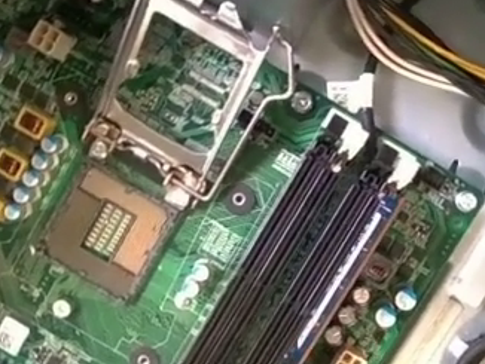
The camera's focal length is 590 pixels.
The processor socket at (112, 220) is how far from the camera?
Roughly 22.8 centimetres

So how far away from us is the spot at (280, 69) in this picture?
Roughly 21.9 centimetres

What's the distance to the spot at (363, 259) from the camera position?
Roughly 19.4 centimetres

what depth is the spot at (48, 324) at
Roughly 23.2 centimetres

Range to the spot at (116, 79)?
Roughly 21.2 centimetres

what is distance of the spot at (372, 124) to the camera
Roughly 21.5 centimetres

depth from camera for the spot at (102, 60)
Roughly 22.7 centimetres

